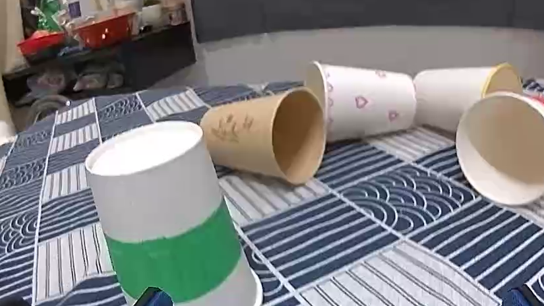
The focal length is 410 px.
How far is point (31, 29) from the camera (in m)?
1.107
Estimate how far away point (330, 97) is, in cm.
31.9
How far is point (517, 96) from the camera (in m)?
0.230
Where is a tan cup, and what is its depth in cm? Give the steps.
Location: (239, 144)
Edges: (257, 98), (274, 176)
Size in pixels = sqrt((274 - 257)^2 + (176 - 98)^2) = 80 px
Real size: about 5.6 cm
Distance from the camera = focal length * real size / size in pixels = 410 * 5.6 / 80 = 28.7 cm
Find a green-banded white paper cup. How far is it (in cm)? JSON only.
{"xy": [151, 180], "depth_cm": 13.7}
